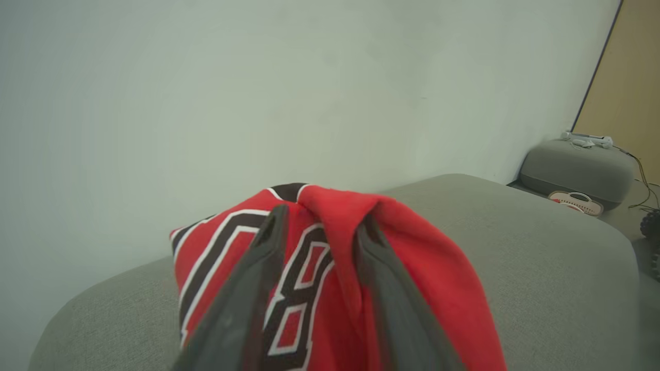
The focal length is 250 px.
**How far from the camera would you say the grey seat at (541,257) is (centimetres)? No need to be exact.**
Estimated at 37cm.

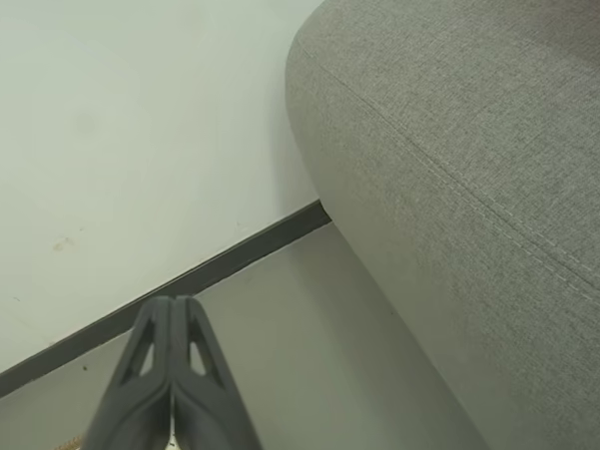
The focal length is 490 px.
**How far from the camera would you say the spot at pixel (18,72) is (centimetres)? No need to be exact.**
Estimated at 53cm.

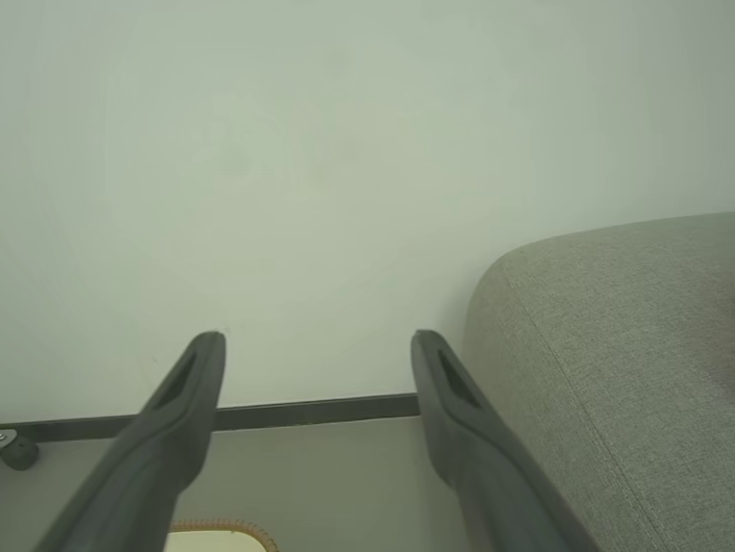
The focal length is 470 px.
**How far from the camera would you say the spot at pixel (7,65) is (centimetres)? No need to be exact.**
Estimated at 55cm.

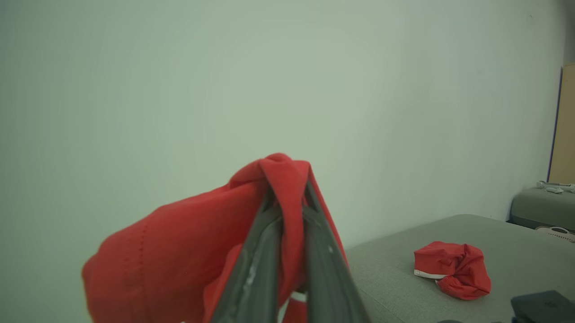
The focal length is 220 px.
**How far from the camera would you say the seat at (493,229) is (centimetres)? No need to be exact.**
Estimated at 89cm.

